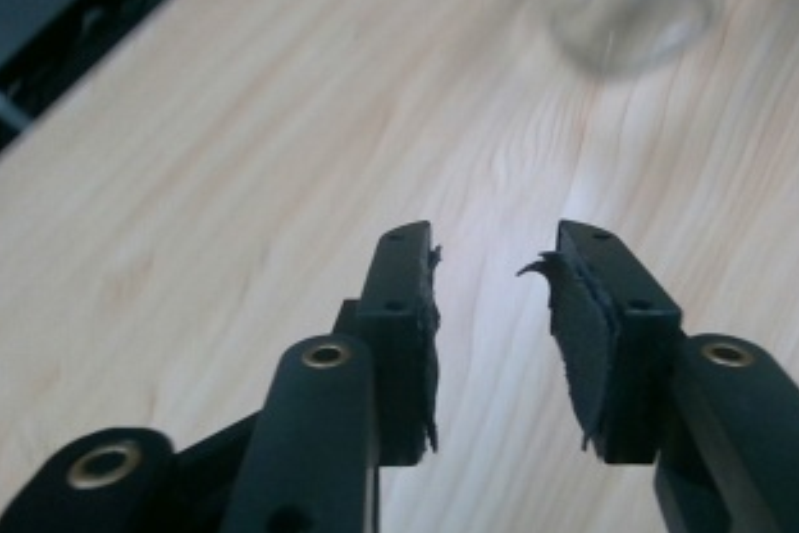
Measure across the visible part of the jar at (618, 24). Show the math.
Actual size ~ 7.9 cm
Edge pixels: (549, 24), (710, 24)
Apparent size = 710 - 549 = 161 px
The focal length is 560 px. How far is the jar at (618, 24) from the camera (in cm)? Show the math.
Depth = focal length * actual size / apparent size = 560 * 7.9 / 161 = 27.5 cm
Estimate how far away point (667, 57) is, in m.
0.261
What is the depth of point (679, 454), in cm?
7.4
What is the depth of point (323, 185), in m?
0.280
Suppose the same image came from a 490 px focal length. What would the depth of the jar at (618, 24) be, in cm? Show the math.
Depth = focal length * actual size / apparent size = 490 * 7.9 / 161 = 24.0 cm
